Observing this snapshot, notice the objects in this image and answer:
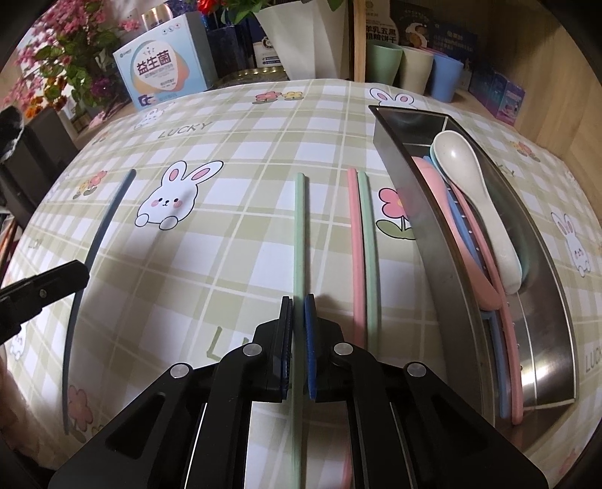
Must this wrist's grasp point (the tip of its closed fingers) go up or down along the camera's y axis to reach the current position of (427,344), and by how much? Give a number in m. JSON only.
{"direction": "down", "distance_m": 0.018}

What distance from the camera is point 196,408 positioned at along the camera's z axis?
6.0 centimetres

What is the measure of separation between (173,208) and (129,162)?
0.563ft

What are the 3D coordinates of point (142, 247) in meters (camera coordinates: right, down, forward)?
(-0.130, -0.002, 0.165)

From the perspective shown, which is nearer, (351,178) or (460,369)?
(460,369)

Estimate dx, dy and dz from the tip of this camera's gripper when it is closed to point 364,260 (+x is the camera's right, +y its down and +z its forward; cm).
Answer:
(4.2, -3.0, 1.3)

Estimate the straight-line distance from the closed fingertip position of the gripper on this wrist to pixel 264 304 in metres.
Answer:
0.021

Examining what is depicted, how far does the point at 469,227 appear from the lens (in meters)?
0.140

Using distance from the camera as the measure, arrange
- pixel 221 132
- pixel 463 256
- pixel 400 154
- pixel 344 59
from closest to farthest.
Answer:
1. pixel 463 256
2. pixel 400 154
3. pixel 221 132
4. pixel 344 59

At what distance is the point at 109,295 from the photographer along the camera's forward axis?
14.3cm

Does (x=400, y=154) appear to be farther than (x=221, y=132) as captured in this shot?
No

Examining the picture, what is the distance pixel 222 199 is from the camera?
0.183 m

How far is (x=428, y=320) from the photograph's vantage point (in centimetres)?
11.7

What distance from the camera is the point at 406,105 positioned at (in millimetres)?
275

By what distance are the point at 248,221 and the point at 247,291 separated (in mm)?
54

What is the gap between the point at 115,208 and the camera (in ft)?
0.431

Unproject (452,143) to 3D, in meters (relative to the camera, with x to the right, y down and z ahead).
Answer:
(0.138, -0.095, 0.157)

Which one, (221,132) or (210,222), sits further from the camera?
(221,132)

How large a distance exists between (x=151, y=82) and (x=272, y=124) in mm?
501

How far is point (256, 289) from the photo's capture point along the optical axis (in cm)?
13.8

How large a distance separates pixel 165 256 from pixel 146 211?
6.8 centimetres

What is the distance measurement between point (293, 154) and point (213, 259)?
12.4 cm

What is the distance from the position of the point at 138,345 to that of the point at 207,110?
34.9 cm

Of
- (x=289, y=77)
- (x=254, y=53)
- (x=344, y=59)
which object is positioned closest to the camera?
(x=344, y=59)

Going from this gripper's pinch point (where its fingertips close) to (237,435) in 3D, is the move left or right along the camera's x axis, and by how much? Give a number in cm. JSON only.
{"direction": "left", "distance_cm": 1.6}

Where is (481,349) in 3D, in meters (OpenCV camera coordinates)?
(0.077, 0.041, 0.067)

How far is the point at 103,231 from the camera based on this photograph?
0.124 metres
